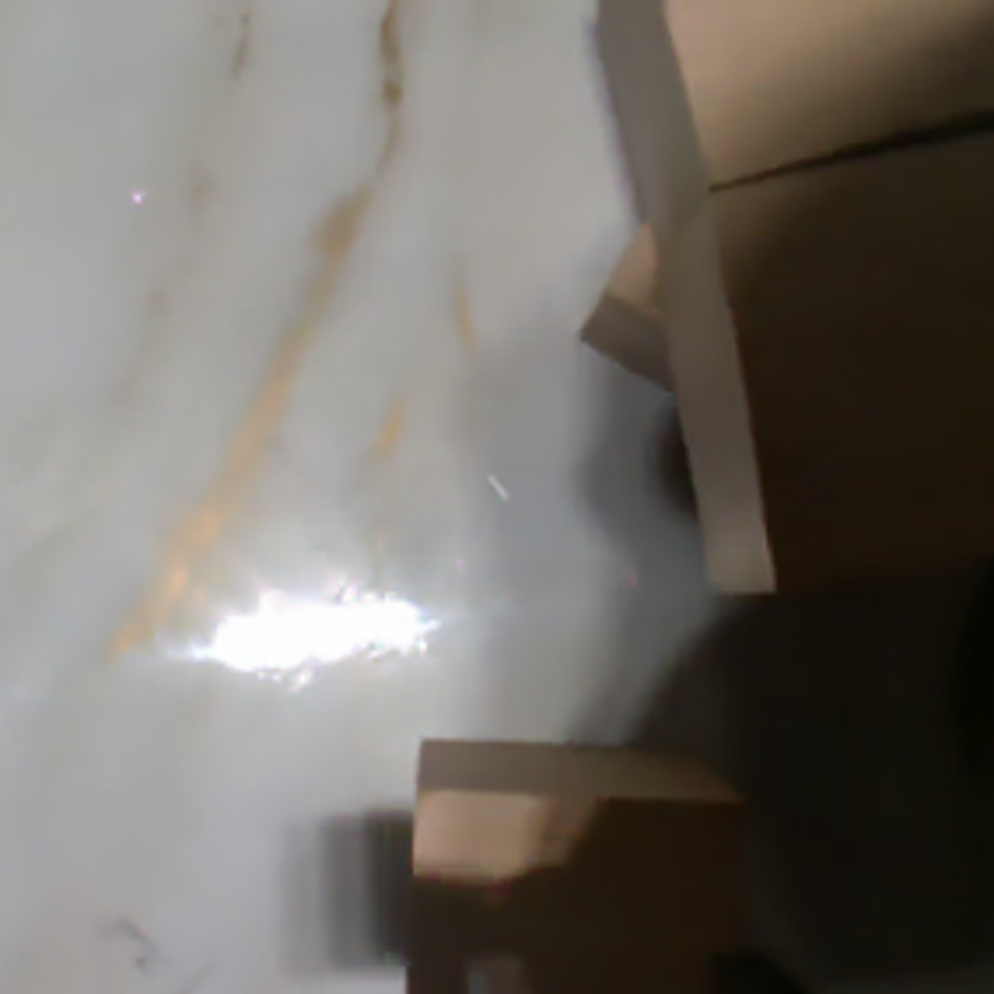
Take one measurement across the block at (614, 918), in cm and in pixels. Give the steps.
Actual size ≈ 5.1 cm
Edges: (409, 904), (744, 927)
Size in the image = √((744 - 409)² + (927 - 904)²) = 336 px
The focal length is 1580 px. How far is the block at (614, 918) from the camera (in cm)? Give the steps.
Depth = focal length · actual size / size in the image = 1580 · 5.1 / 336 = 24.0 cm
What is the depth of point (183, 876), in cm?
29.4
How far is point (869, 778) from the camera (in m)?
0.285
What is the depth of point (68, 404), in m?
0.292
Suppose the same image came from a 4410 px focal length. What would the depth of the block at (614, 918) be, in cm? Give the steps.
Depth = focal length · actual size / size in the image = 4410 · 5.1 / 336 = 66.9 cm
